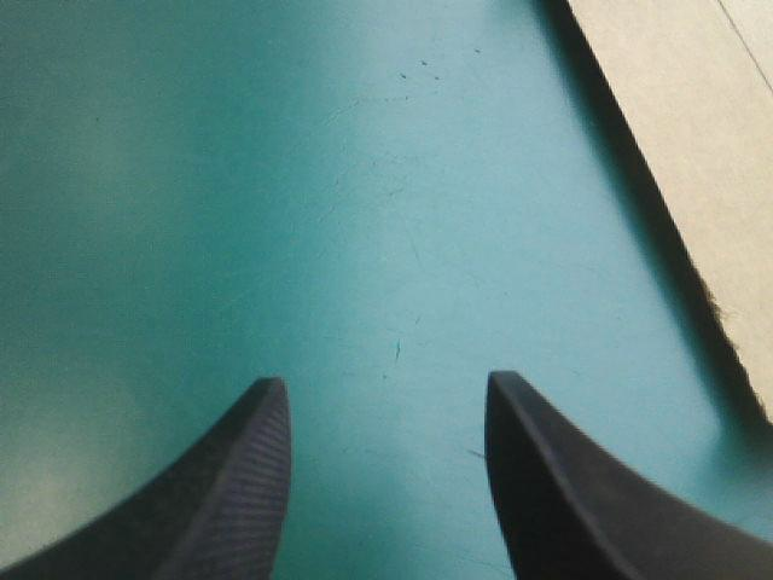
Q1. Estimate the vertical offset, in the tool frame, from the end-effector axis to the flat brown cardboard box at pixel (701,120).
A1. Shift 3.1 cm up.

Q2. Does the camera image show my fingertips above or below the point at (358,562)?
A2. The fingertips appear above the point at (358,562) in the camera image.

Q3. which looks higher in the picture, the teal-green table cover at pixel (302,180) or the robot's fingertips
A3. In the picture, the teal-green table cover at pixel (302,180) appears higher than the robot's fingertips.

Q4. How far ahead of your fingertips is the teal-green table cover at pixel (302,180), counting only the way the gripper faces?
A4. Around 16.5 cm forward.

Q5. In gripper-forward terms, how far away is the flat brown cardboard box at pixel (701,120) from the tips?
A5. 20.1 cm from the fingertips.

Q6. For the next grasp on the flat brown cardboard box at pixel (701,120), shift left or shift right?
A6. Right, judging by the image.

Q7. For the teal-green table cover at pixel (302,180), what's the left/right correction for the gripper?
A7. Around 3.6 cm to the left.

